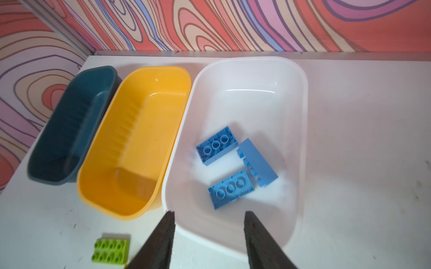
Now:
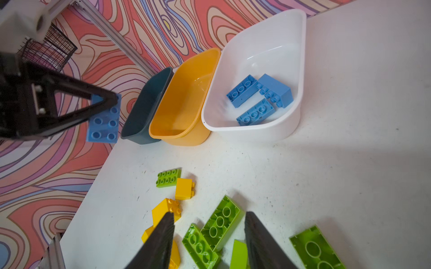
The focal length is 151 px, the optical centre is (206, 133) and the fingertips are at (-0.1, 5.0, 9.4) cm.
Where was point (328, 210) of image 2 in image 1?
out of view
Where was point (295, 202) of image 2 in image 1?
out of view
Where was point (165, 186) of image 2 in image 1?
[106, 264]
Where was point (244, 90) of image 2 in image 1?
[220, 148]
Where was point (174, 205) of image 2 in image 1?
out of view
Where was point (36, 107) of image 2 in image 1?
out of view
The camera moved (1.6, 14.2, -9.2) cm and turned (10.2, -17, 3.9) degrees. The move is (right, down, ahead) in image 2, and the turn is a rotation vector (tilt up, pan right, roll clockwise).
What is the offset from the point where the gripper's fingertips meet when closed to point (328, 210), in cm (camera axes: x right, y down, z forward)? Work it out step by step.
Match in image 1: out of view, so can't triangulate
Depth ≈ 17.4 cm
Right of the camera ≈ 14.1 cm
Down from the camera ≈ 8.3 cm
From the fingertips = (right, down, depth) − fingertips = (14.1, 8.3, 17.4) − (-0.1, 5.0, 9.4) = (14.2, 3.3, 8.0) cm
Would the fingertips close on that exact spot? no
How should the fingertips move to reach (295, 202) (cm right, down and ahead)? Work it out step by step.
Match in image 1: out of view, so can't triangulate
Depth ≈ 19.4 cm
Right of the camera ≈ 11.5 cm
Down from the camera ≈ 8.3 cm
From the fingertips = (right, down, depth) − fingertips = (11.5, 8.3, 19.4) − (-0.1, 5.0, 9.4) = (11.6, 3.3, 10.0) cm
Would the fingertips close on that exact spot? no
